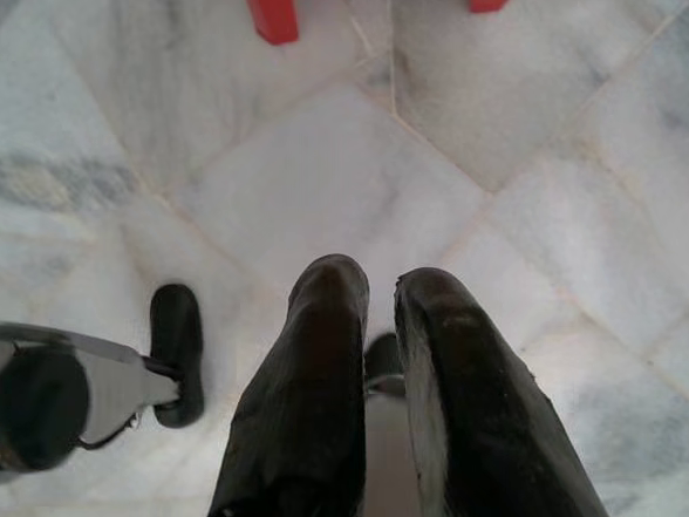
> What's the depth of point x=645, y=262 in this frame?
599mm.
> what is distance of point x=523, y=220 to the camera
610mm.
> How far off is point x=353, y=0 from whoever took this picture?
633mm.
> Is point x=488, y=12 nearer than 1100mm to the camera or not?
Yes.
